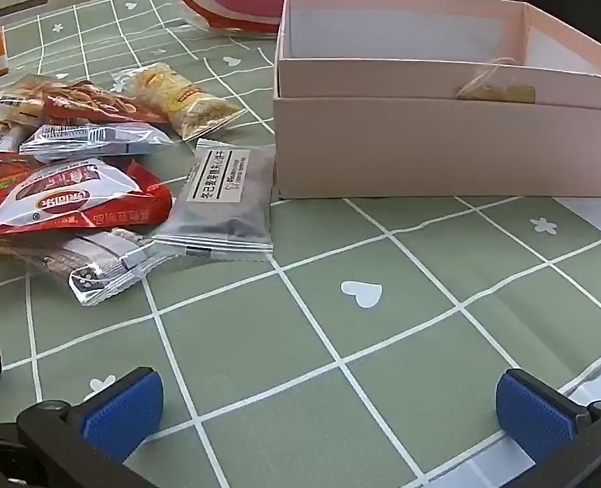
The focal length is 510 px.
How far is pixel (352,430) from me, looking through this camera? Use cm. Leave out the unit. 14.4
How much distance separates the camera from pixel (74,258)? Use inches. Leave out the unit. 7.4
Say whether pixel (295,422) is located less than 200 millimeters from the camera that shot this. yes
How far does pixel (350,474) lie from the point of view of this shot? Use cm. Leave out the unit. 13.2
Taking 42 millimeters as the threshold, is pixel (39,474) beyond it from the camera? yes
